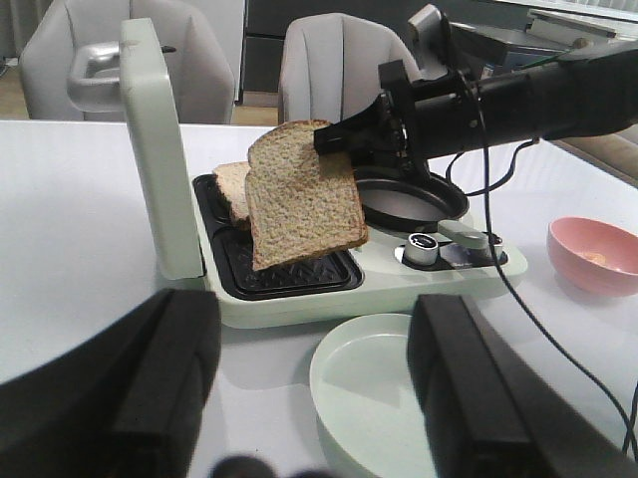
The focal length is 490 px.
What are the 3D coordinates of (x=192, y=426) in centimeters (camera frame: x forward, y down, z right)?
(8.7, 3.7, -2.2)

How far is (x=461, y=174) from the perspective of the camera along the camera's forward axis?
89.2 cm

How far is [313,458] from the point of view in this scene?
0.359m

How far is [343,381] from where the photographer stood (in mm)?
418

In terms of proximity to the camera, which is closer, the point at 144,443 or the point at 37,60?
the point at 144,443

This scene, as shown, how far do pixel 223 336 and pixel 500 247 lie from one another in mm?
301

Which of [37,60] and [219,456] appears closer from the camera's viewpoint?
[219,456]

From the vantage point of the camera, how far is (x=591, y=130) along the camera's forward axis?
1.230 feet

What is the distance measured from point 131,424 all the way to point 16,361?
1.312 ft

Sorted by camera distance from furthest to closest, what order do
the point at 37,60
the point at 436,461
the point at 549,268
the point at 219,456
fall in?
the point at 37,60
the point at 549,268
the point at 219,456
the point at 436,461

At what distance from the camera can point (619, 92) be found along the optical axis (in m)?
0.358

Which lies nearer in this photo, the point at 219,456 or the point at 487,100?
the point at 219,456

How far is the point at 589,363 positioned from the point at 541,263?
0.184 meters

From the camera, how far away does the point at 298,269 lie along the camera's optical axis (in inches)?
18.42

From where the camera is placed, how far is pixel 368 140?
1.327 feet

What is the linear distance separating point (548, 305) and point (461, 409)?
559 mm

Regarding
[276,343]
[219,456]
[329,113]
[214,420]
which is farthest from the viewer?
[329,113]

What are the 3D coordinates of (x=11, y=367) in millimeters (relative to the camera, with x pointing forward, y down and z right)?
(392, 120, -245)

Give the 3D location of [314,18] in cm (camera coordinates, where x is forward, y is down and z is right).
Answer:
(138.2, -55.9, -1.5)

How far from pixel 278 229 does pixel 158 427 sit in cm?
35.1

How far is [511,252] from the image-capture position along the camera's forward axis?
0.551 metres

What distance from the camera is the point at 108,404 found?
74 mm

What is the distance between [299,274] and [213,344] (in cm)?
35.8
